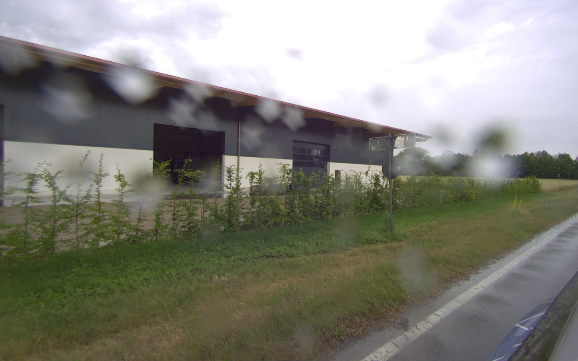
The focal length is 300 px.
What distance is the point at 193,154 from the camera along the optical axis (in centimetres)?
4697

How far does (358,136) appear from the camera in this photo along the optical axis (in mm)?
38632

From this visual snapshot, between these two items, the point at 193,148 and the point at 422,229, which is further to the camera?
the point at 193,148

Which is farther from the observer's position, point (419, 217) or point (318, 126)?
point (318, 126)

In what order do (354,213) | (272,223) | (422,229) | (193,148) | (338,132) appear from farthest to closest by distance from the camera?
1. (193,148)
2. (338,132)
3. (354,213)
4. (422,229)
5. (272,223)

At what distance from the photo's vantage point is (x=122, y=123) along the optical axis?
20708 millimetres

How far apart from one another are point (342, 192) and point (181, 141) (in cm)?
3946

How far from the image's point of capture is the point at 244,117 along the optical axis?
2604cm

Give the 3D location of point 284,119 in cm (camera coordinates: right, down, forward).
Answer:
(-2, -559, 3037)

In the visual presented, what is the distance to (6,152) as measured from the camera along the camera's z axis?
1691 cm

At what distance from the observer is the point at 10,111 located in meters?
17.0

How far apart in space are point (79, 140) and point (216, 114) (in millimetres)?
10045

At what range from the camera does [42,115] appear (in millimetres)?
17896

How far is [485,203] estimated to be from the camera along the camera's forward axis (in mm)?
18934

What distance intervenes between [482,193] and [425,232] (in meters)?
15.5

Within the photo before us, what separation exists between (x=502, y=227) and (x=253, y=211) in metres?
7.00

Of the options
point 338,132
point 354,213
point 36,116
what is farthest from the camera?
point 338,132

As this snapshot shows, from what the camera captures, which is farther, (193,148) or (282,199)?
(193,148)

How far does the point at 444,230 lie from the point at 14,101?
22476 mm

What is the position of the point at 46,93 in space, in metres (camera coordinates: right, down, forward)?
(-14.37, -4.84, 17.97)

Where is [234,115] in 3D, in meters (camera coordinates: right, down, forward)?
(-4.45, -5.29, 26.56)

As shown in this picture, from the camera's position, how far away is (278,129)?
29.8m

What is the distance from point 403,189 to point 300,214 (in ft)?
23.6
